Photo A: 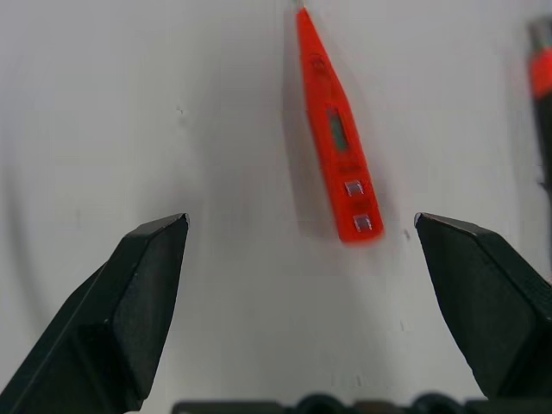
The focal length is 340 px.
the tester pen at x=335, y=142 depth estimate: 0.135 m.
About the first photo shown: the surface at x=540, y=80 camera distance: 0.152 m.
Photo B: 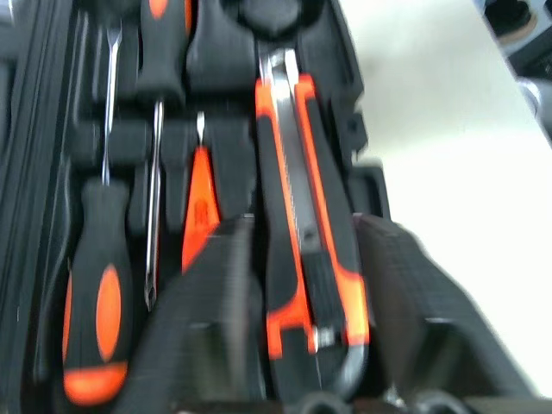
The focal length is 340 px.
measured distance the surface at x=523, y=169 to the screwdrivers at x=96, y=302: 0.213 m.
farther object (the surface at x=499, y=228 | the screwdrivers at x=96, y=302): The surface at x=499, y=228.
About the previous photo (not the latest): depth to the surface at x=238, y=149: 0.139 m.
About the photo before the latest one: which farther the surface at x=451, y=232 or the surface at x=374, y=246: The surface at x=374, y=246.
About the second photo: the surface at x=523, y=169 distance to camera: 0.180 m.
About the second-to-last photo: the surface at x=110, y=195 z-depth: 0.134 m.
